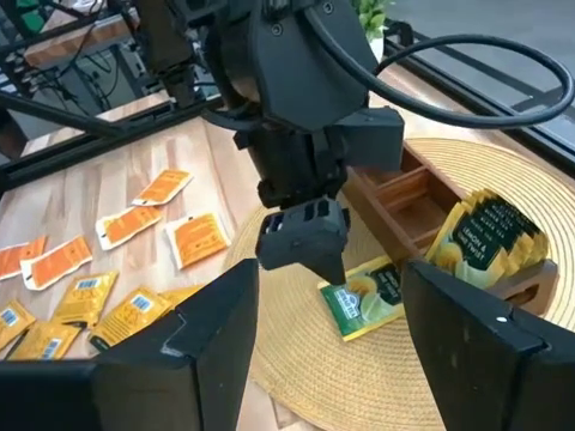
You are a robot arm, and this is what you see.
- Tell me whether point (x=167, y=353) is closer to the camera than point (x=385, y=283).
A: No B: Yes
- B
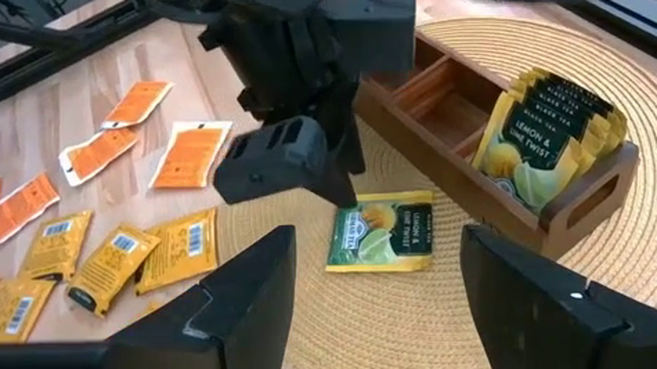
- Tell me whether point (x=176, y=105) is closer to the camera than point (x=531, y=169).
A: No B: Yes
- A
